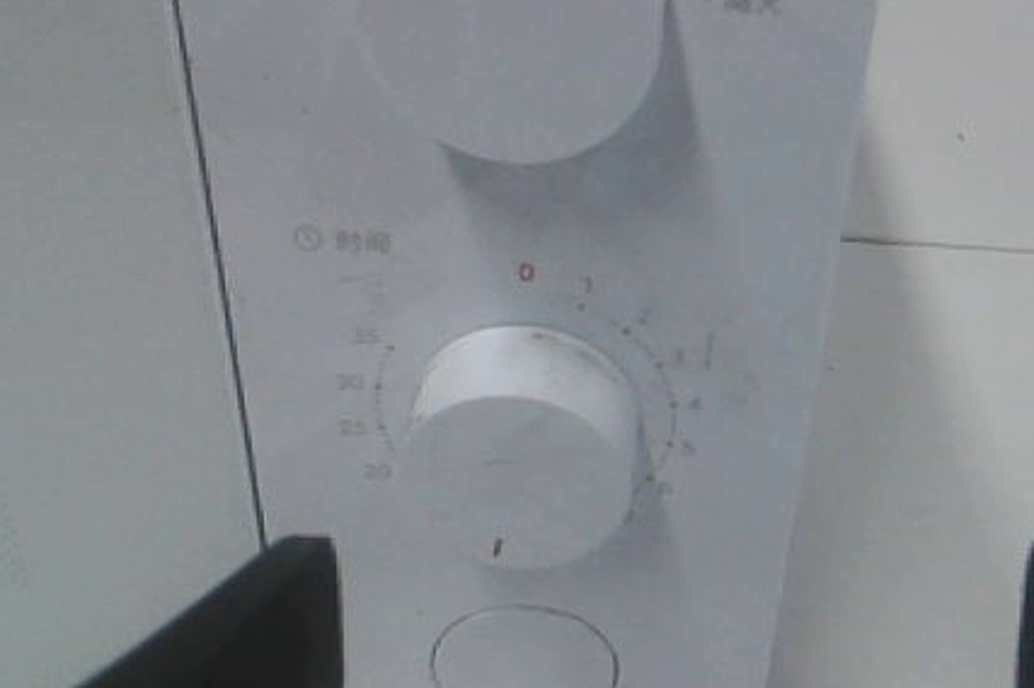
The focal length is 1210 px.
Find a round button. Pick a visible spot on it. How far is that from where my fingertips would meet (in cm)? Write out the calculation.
Where the fingertips would meet: at (688, 618), depth ≈ 12.0 cm
Round button: at (524, 674), depth ≈ 23.1 cm
Ahead = object depth - fingertip depth = 23.1 - 12.0 = 11.1 cm
Right of the fingertips ≈ -3.1 cm
Down from the fingertips ≈ 3.9 cm
Straight-line distance = √(ahead² + right² + down²) = √(11.1² + (-3.1)² + 3.9²) = 12.2 cm
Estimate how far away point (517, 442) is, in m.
0.179
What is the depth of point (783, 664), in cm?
29.6
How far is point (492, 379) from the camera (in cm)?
17.8
